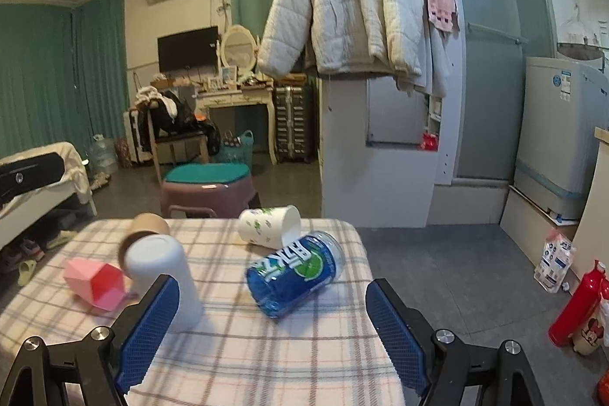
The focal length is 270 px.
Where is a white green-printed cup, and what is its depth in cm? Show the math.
Location: (269, 225)
Edges: (236, 232), (302, 225)
Apparent size = √((302 - 236)² + (232 - 225)²) = 66 px
Physical size ≈ 10.3 cm
Distance = focal length · physical size / apparent size = 270 · 10.3 / 66 = 42.1 cm
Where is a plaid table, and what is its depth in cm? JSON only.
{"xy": [274, 384], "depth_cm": 21.7}
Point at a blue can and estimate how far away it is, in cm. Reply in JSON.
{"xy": [296, 273], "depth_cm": 28.4}
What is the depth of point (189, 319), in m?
0.28
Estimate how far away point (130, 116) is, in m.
2.50
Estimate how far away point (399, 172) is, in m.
1.23
